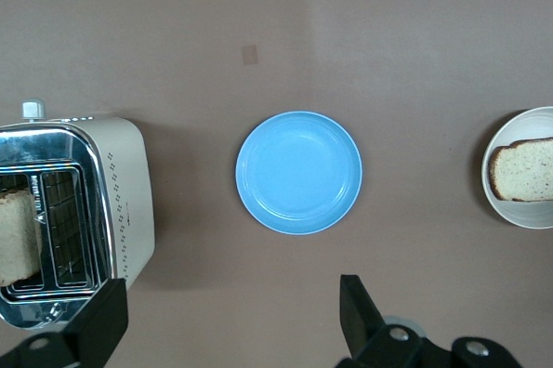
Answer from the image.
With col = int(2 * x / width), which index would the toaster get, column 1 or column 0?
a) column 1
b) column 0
b
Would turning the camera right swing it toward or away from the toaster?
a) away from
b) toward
a
